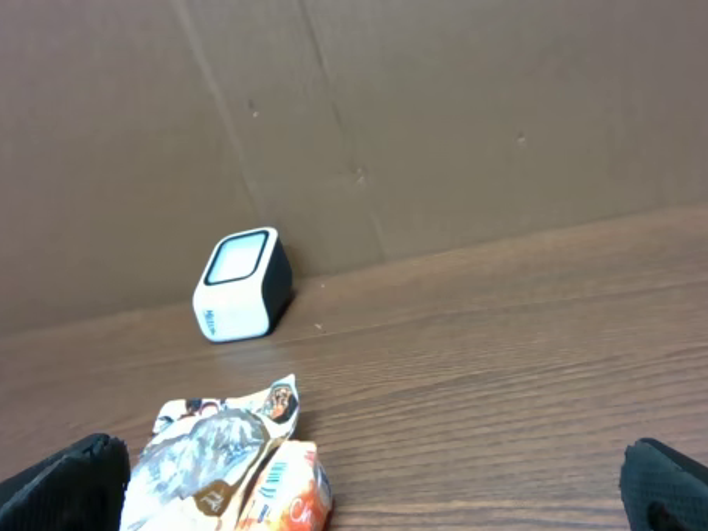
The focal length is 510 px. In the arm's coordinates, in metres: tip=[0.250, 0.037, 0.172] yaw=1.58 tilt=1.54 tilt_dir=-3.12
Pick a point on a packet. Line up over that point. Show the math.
Packet: at (283, 519)
Spot straight below the gripper: below the image
Error right in the image: about -0.101 m
Error up in the image: about 0.118 m
Image right, in the arm's axes = (cos(yaw), sin(yaw)) = (cos(1.58), sin(1.58)) = (-0.009, 1.000)
Image up, in the arm's axes = (-sin(yaw), cos(yaw)) = (-1.000, -0.009)
Move = error right * image right + error up * image up = -0.101 * (-0.009, 1.000) + 0.118 * (-1.000, -0.009) = (-0.117, -0.102) m
Goal = tip + move = (0.250, 0.037) + (-0.117, -0.102) = (0.133, -0.065) m
Length of the move = sqrt((-0.117)^2 + (-0.102)^2) = 0.155 m
Already lined up (within 0.02 m)? 0.155 >= 0.02, so no
